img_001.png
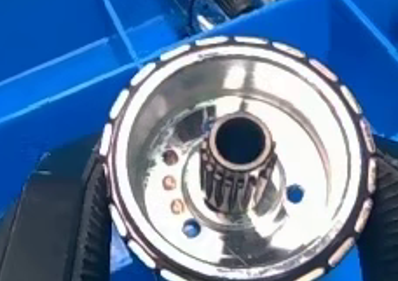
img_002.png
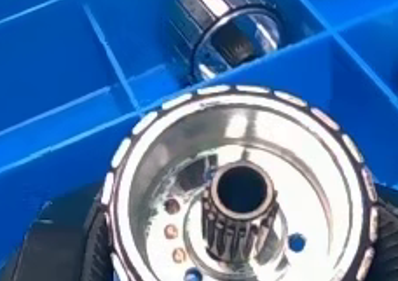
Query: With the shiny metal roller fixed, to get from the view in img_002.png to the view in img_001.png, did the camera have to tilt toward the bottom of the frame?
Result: Yes
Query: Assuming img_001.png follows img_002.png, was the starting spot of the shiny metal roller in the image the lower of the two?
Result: Yes
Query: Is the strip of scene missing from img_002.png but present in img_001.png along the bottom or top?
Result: Bottom
